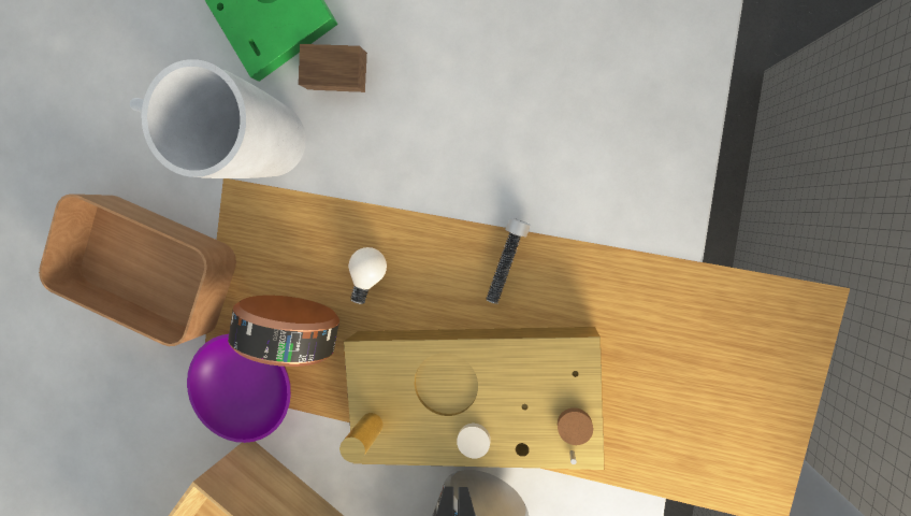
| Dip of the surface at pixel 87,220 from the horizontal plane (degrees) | 89° |
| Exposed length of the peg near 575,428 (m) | 0.008 m |
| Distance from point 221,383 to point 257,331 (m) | 0.138 m |
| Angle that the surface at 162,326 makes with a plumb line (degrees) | 0° |
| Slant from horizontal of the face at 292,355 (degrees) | 36° |
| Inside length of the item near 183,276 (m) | 0.148 m |
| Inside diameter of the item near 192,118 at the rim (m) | 0.070 m |
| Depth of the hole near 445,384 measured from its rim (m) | 0.005 m |
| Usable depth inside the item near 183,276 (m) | 0.041 m |
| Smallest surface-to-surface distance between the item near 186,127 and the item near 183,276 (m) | 0.069 m |
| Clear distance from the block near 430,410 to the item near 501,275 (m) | 0.024 m |
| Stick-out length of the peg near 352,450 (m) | 0.046 m |
